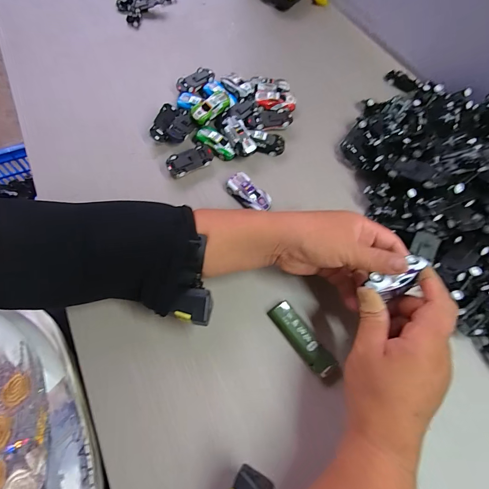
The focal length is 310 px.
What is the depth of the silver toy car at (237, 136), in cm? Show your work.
Edges: (227, 117), (250, 155)
Actual size ≈ 6.2 cm
Size in pixels = √((250 - 227)² + (155 - 117)²) = 44 px
Depth = focal length · actual size / size in pixels = 310 · 6.2 / 44 = 43.7 cm
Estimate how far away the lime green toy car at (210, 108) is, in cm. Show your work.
Edges: (193, 120), (228, 94)
Actual size ≈ 6.3 cm
Size in pixels = √((228 - 193)² + (120 - 94)²) = 44 px
Depth = focal length · actual size / size in pixels = 310 · 6.3 / 44 = 44.4 cm
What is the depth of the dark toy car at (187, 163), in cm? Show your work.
Edges: (167, 169), (213, 152)
Actual size ≈ 6.7 cm
Size in pixels = √((213 - 167)² + (169 - 152)²) = 49 px
Depth = focal length · actual size / size in pixels = 310 · 6.7 / 49 = 42.4 cm
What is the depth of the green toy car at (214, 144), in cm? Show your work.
Edges: (196, 131), (235, 157)
Actual size ≈ 6.6 cm
Size in pixels = √((235 - 196)² + (157 - 131)²) = 47 px
Depth = focal length · actual size / size in pixels = 310 · 6.6 / 47 = 43.5 cm
